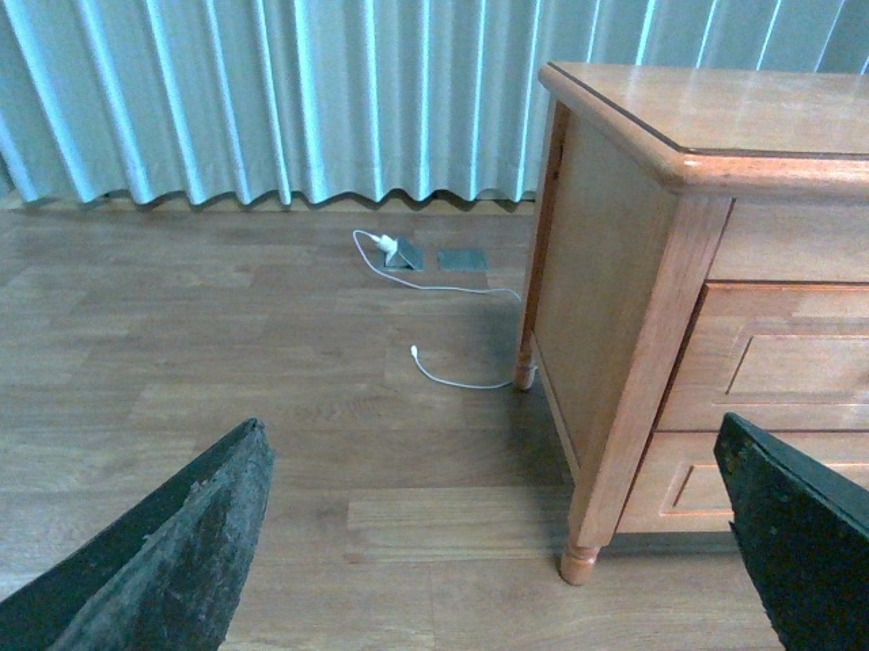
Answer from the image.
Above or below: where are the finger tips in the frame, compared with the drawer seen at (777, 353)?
The finger tips appear below the drawer seen at (777, 353) in the frame.
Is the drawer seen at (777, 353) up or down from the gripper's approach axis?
Go down.
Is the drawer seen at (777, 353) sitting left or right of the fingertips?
Going by the photo, right.
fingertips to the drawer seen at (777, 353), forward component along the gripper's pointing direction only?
I'd say 29.1 cm.
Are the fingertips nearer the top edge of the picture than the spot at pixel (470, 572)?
Yes.
